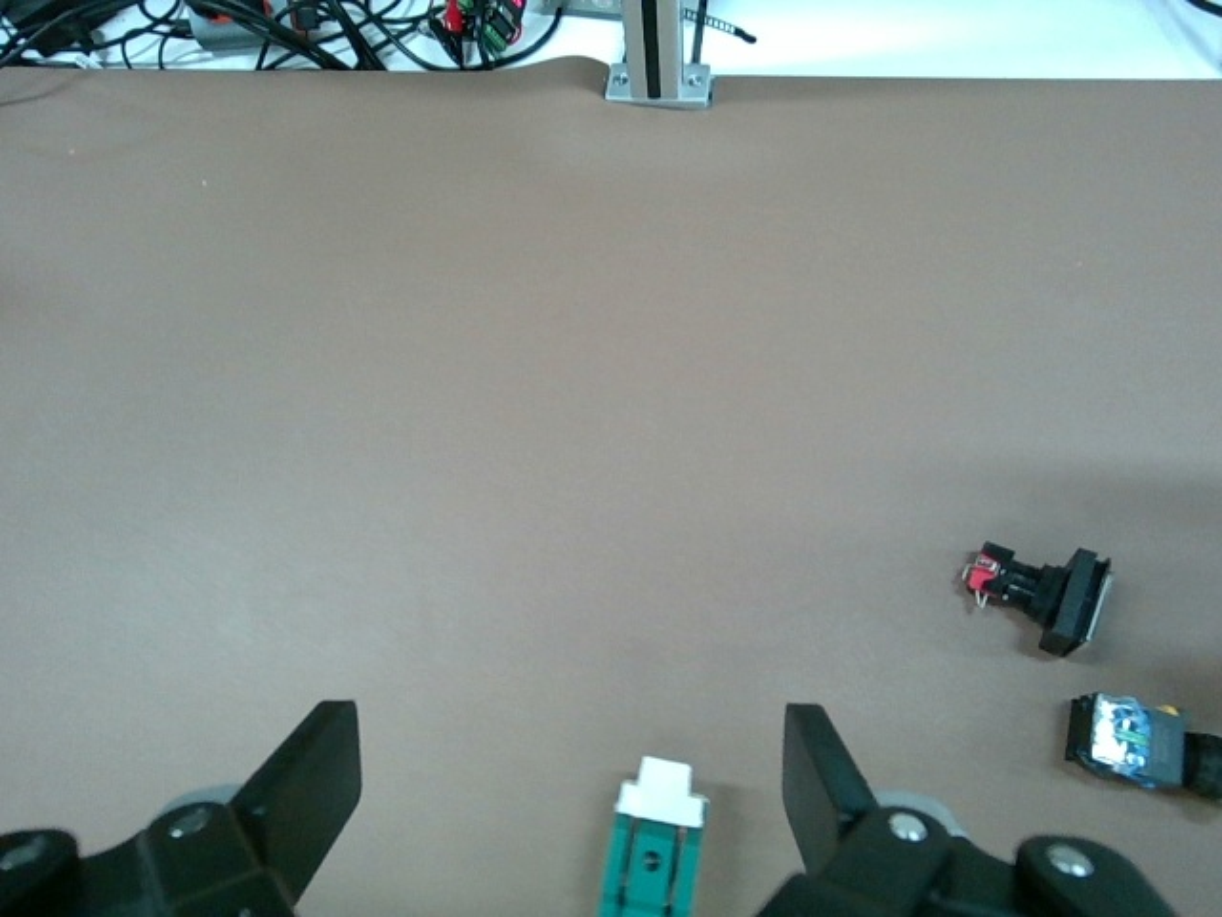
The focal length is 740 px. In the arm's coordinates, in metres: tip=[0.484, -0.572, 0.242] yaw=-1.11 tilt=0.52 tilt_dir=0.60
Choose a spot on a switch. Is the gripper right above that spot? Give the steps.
Switch: at (653, 841)
Going straight down, the gripper lands at: (634, 772)
Offset right in the picture ≈ 0.008 m
Offset up in the picture ≈ -0.029 m
Picture right, in the arm's axes = (cos(yaw), sin(yaw)) = (cos(-1.11), sin(-1.11)) = (0.445, -0.896)
Picture up, in the arm's axes = (-sin(yaw), cos(yaw)) = (0.896, 0.445)
Move = offset right · picture right + offset up · picture up = 0.008 · (0.445, -0.896) + (-0.029) · (0.896, 0.445) = (-0.022, -0.020) m
Goal = tip + move = (0.484, -0.572) + (-0.022, -0.020) = (0.462, -0.592) m
Length of the move = √((-0.022)² + (-0.020)²) = 0.030 m
Lined up (within 0.02 m)? 0.030 ≥ 0.02, so no
